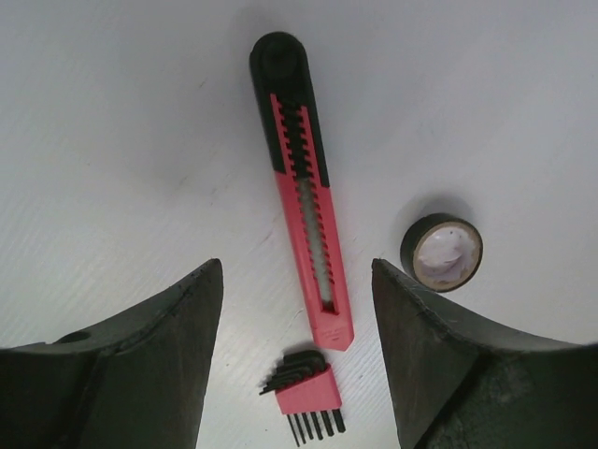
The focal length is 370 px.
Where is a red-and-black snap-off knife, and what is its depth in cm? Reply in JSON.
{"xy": [278, 58], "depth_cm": 15.0}
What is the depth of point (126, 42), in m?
0.154
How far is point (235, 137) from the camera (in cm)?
17.0
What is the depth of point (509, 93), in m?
0.187
